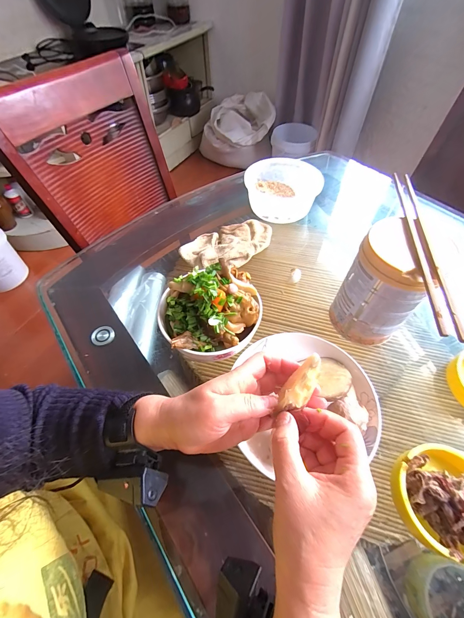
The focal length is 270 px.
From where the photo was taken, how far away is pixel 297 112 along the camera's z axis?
1728 millimetres

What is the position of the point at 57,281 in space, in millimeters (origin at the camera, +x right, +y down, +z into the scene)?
(-320, -50, 496)

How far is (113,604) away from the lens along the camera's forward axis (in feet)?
1.20

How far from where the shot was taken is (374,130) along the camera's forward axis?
148.1 cm

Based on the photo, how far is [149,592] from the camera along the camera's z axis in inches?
16.33

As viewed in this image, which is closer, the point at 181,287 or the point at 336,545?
the point at 336,545

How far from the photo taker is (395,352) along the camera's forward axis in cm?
47.8

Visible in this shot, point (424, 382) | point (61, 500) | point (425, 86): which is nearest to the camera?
point (61, 500)

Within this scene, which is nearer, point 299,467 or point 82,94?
point 299,467

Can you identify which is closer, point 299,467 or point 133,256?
point 299,467

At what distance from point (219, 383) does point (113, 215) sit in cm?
70.4

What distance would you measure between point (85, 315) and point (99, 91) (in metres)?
0.56

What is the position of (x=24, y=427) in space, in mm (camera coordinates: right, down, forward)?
(-215, 123, 281)

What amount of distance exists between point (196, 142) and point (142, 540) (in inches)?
92.96

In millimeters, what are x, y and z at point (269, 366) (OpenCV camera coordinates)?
(38, 58, 276)

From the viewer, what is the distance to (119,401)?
10.86 inches

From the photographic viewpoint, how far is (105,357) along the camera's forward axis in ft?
1.37

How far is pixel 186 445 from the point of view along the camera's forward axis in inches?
9.89

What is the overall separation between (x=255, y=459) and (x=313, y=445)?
8.5cm

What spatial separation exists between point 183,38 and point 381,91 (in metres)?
1.29

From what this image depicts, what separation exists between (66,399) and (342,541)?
0.973ft

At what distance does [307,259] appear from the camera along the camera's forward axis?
0.62 meters

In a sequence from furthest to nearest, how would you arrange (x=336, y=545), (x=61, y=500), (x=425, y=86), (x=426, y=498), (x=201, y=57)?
(x=201, y=57)
(x=425, y=86)
(x=61, y=500)
(x=426, y=498)
(x=336, y=545)
